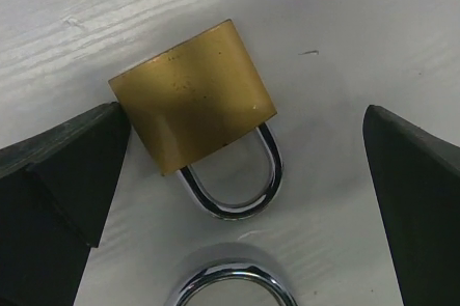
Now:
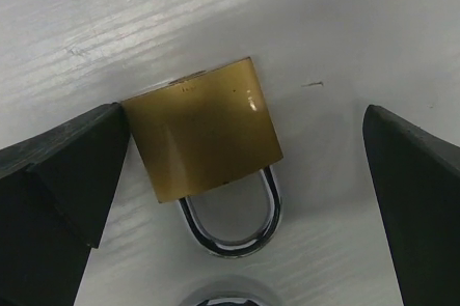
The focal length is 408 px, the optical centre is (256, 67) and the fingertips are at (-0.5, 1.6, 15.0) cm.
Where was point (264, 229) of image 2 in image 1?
[266, 189]
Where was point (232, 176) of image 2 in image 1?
[229, 137]
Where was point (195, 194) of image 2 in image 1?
[196, 160]
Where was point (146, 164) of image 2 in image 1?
[146, 142]
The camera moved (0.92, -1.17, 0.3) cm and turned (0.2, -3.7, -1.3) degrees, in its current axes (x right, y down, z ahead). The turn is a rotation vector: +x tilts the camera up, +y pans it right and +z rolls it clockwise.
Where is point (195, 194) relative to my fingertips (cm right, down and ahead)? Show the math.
Same point in image 1: (196, 160)
Lens distortion: small
Corrected for the turn = (196, 160) rotated by (-0.2, 3.7, 1.3) degrees = (221, 160)
Disparity in y = 160 - 194 = -34 px
Pixels from centre = 160 - 67 = 93 px
Depth = (focal length × move down - pixels from centre × move ahead) / disparity = (408 × (-1.17) - 93 × 0.3) / (-34) = (-477.36 - 27.9) / (-34) = -505.26 / (-34) = 14.9 cm
Right of the camera = (x - centre x) × depth / focal length = (195 - 256) × 14.9 / 408 = -2.2 cm
Down from the camera = (y - centre y) × depth / focal length = (194 - 67) × 14.9 / 408 = 4.6 cm
From the fingertips = (right, down, depth) - fingertips = (-2.2, 4.6, 14.9) - (-0.5, 1.6, 15.0) = (-1.7, 3.0, -0.1) cm
Between the fingers? no
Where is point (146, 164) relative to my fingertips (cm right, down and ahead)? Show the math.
Same point in image 1: (146, 142)
Lens distortion: small
Corrected for the turn = (146, 142) rotated by (-0.2, 3.7, 1.3) degrees = (172, 140)
Disparity in x = 172 - 146 = 26 px
Pixels from centre = 172 - 256 = -84 px
Depth = (focal length × move right - pixels from centre × move ahead) / disparity = (408 × 0.92 - (-84) × 0.3) / 26 = (375.36 - (-25.2)) / 26 = 400.56 / 26 = 15.4 cm
Right of the camera = (x - centre x) × depth / focal length = (146 - 256) × 15.4 / 408 = -4.2 cm
Down from the camera = (y - centre y) × depth / focal length = (164 - 67) × 15.4 / 408 = 3.7 cm
From the fingertips = (right, down, depth) - fingertips = (-4.2, 3.7, 15.4) - (-0.5, 1.6, 15.0) = (-3.7, 2.1, 0.4) cm
Between the fingers? maybe
